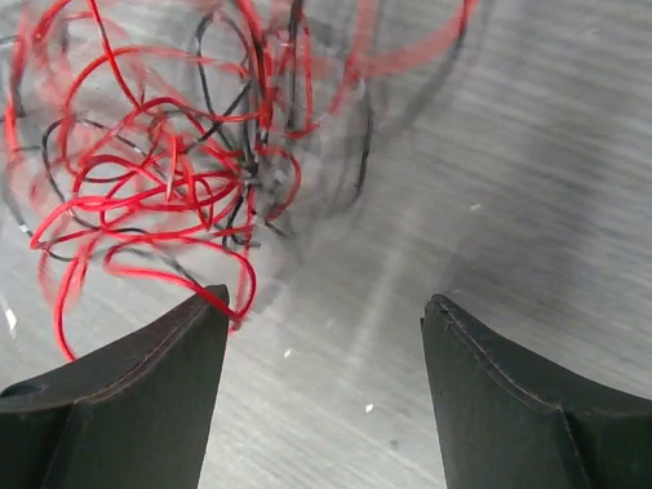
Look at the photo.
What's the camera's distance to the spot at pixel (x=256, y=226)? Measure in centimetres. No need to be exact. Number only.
17
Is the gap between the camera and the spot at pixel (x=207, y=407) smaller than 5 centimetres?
no
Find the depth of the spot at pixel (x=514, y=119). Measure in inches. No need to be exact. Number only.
5
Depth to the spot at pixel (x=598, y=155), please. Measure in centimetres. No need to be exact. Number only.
12
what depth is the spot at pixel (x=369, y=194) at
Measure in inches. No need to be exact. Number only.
6
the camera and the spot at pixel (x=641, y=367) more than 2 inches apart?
yes
